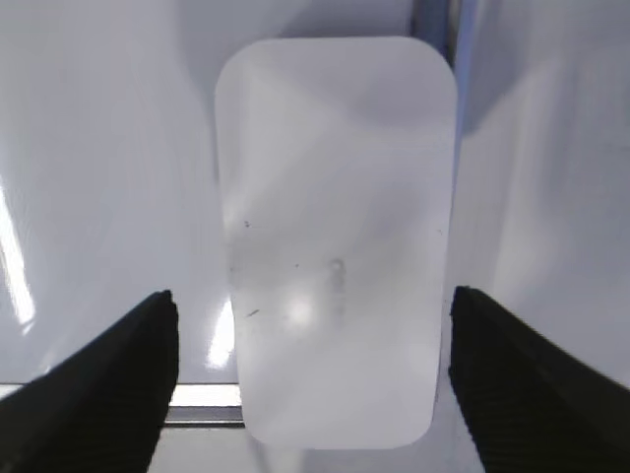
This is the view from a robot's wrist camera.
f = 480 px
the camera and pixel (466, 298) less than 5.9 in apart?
Yes
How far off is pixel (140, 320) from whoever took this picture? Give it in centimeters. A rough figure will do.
About 10 cm from the camera.
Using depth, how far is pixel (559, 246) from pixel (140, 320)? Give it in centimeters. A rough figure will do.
Best guess: 15 cm.
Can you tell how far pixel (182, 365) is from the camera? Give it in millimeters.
It's 191 mm away.
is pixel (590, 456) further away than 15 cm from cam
No
